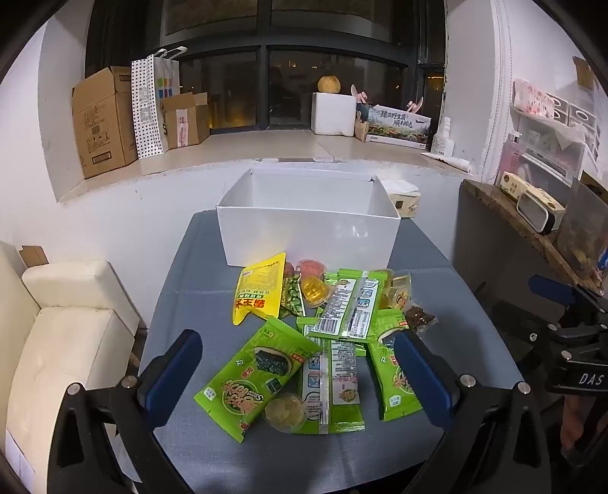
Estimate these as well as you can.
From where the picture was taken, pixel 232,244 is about 38.2 centimetres away.
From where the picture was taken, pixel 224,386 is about 23.1 centimetres away.
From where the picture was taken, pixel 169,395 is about 6.9 centimetres away.
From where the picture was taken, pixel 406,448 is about 18.1 centimetres away.
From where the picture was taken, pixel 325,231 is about 34.8 centimetres away.
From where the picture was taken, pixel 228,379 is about 23.7 centimetres away.
